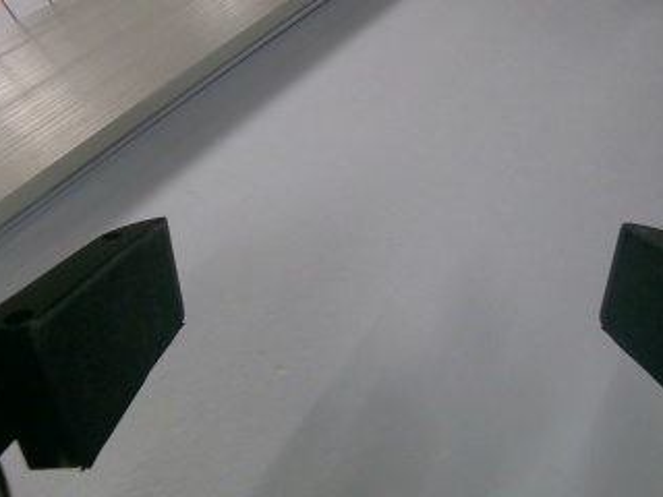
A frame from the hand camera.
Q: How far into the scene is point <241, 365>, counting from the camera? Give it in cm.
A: 15.7
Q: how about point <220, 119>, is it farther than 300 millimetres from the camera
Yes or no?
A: no
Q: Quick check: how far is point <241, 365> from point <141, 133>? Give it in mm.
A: 144
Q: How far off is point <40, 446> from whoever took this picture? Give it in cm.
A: 6.7
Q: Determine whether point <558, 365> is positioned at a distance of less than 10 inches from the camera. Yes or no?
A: yes
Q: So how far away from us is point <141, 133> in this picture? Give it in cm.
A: 23.8
